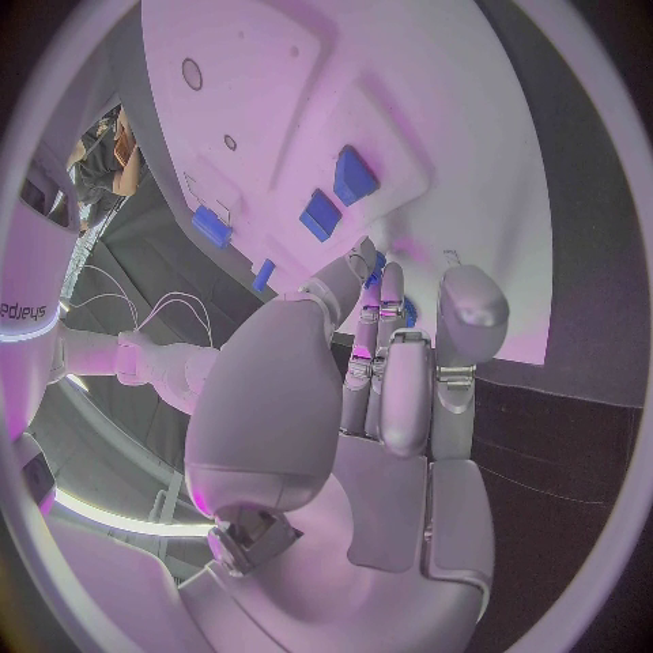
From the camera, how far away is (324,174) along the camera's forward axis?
0.097 metres

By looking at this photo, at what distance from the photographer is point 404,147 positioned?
64mm

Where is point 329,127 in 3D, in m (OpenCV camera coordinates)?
(0.000, -0.080, 0.071)

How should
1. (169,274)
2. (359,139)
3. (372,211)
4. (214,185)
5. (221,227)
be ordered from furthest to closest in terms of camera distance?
(169,274)
(221,227)
(214,185)
(372,211)
(359,139)

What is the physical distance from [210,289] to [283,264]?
48.76 inches

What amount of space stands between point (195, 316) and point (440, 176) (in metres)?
1.442

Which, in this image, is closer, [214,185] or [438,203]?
[438,203]

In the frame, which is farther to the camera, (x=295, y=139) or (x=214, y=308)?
(x=214, y=308)

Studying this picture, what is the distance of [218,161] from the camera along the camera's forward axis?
129mm

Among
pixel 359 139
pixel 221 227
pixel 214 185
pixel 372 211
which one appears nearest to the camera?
pixel 359 139

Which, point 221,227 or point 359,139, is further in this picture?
point 221,227

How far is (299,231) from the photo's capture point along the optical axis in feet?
0.543

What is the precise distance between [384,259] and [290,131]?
3.58 inches

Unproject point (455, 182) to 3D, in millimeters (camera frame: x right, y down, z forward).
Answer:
(59, -55, 64)

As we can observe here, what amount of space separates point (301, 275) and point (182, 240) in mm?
1383

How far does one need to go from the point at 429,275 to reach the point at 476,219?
5.5 centimetres

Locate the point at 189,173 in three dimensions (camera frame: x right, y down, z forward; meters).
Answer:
(-0.150, -0.134, 0.138)

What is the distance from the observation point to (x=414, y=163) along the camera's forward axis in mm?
67

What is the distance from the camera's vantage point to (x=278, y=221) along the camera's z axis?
0.171 meters

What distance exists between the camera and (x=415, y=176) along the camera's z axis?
0.071 m

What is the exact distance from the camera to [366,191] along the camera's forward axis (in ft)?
0.267

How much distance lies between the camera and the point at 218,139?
0.104m

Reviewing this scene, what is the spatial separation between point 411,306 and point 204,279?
1.419 meters
